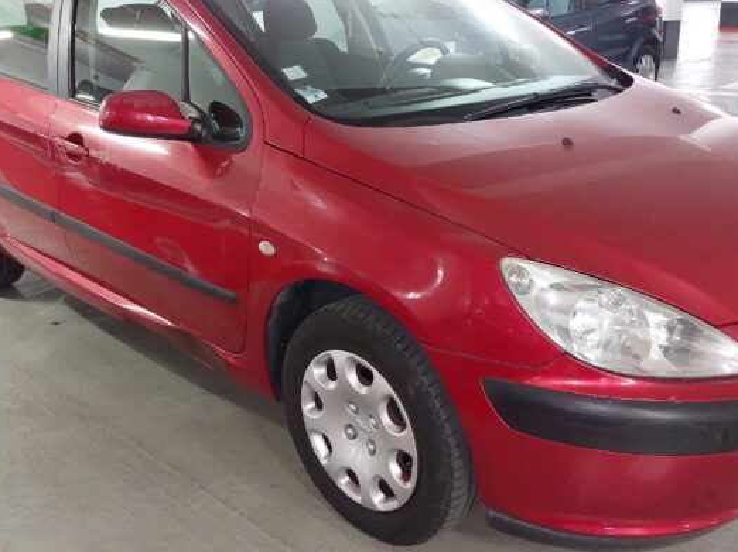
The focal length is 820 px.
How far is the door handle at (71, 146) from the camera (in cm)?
269.2
